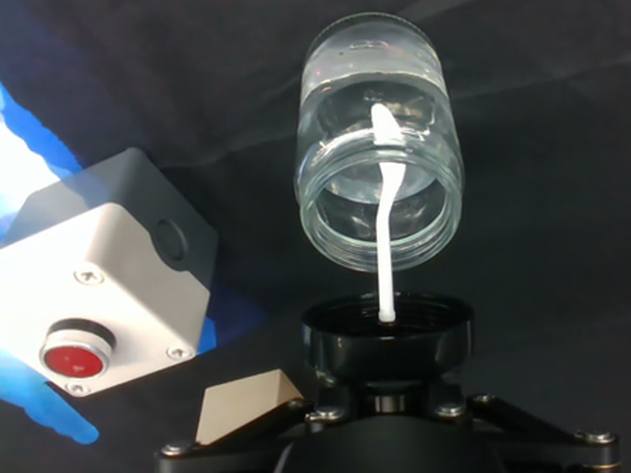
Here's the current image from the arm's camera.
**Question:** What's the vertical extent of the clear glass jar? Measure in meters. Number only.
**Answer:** 0.095

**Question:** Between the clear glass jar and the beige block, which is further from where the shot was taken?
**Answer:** beige block

